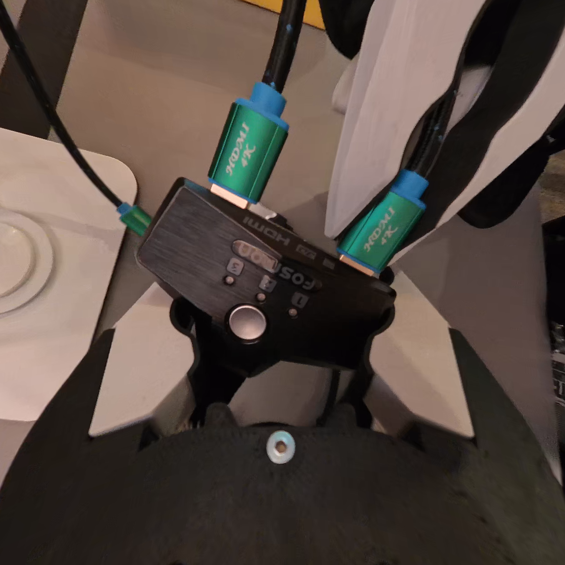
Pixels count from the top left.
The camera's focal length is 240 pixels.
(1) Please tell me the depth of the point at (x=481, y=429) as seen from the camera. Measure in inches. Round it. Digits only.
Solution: 2
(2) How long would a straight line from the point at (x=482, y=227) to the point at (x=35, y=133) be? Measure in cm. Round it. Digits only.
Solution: 48
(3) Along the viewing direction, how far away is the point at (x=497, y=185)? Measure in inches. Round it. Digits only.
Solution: 11
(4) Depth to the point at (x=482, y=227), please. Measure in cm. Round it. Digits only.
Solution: 29
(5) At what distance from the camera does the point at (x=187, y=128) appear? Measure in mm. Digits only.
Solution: 241
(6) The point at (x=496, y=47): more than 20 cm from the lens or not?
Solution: no
